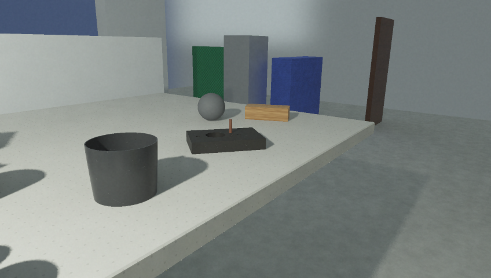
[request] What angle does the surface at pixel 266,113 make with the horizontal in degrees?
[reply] 90°
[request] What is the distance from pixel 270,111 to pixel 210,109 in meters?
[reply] 0.148 metres
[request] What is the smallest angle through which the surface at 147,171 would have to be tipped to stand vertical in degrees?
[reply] 4°
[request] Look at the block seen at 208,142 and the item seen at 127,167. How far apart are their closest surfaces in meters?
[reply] 0.102 metres
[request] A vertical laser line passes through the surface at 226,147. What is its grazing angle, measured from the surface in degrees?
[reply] 0°
